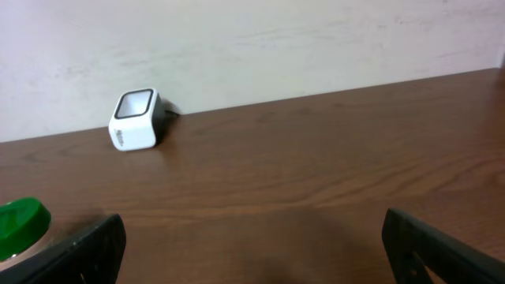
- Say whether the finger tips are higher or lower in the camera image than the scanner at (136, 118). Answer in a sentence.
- The finger tips are lower in the camera image.
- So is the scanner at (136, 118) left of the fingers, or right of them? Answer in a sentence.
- Aligning the TCP with the scanner at (136, 118) requires a shift to the left.
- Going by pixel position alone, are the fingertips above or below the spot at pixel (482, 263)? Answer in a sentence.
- In the photo, the fingertips are above the spot at pixel (482, 263).
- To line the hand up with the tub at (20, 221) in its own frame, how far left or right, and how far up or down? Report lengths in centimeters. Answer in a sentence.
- The in-plane displacement from the gripper axis to the tub at (20, 221) amounts to 22.6 cm to the left and 10.3 cm down.
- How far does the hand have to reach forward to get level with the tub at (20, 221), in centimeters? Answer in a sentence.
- Depth-wise, along the approach, the tub at (20, 221) lies in front of the fingers by 12.0 cm.
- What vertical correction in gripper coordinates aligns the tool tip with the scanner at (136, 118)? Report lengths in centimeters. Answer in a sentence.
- The up/down move of the end effector in its own frame that lines it up with the scanner at (136, 118) is 9.0 cm down.
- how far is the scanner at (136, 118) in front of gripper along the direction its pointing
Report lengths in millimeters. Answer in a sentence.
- Depth-wise, along the approach, the scanner at (136, 118) lies in front of the fingers by 382 mm.
